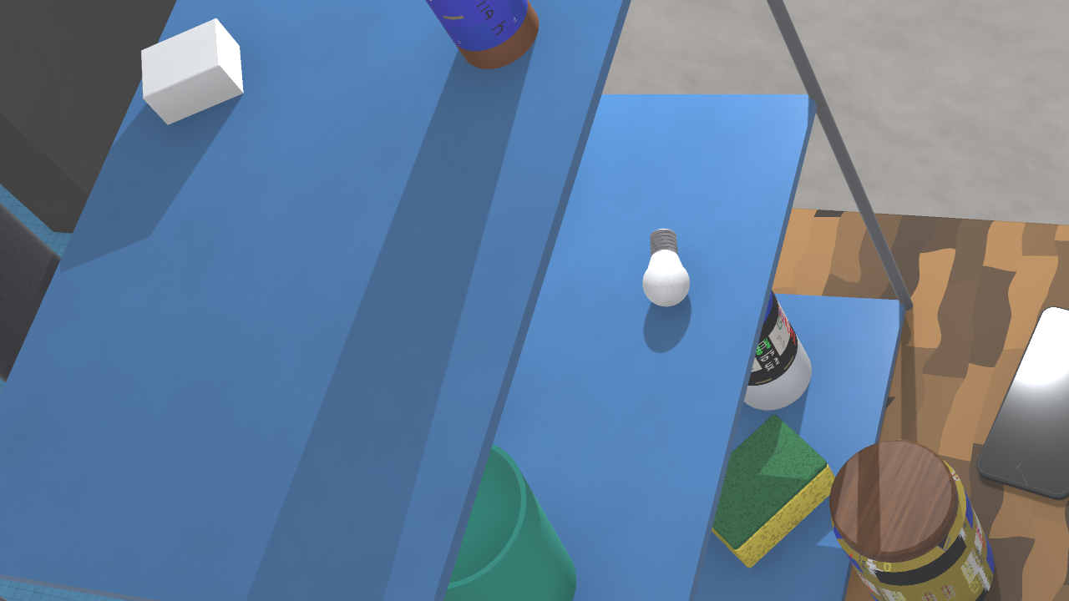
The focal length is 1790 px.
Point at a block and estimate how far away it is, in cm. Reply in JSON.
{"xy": [191, 72], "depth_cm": 93.5}
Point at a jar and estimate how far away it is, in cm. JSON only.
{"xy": [909, 526], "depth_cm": 112.3}
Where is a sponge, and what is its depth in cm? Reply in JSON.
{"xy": [768, 490], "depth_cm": 126.2}
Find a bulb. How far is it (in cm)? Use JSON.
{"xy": [665, 270], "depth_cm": 107.9}
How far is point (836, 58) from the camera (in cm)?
167.7
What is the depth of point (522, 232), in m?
0.827
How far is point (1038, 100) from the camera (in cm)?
163.8
